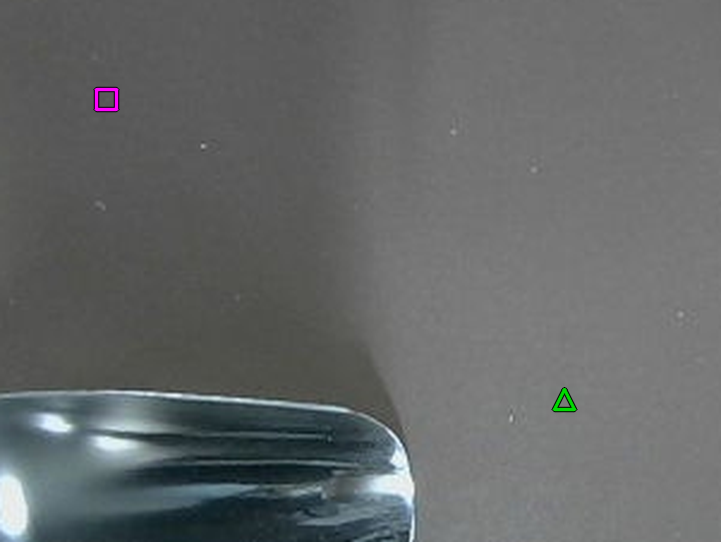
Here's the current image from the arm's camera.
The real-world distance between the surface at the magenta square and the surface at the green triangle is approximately 15.2 cm.
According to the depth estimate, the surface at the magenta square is 31.8 cm from the camera.
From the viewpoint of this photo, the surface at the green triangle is 31.2 cm away.
